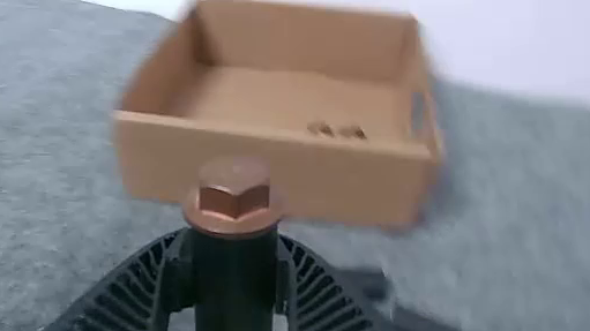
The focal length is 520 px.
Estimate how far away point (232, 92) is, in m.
0.446
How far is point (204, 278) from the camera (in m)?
0.117
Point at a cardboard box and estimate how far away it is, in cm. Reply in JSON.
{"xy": [260, 79], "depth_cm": 46.5}
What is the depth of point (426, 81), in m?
0.358
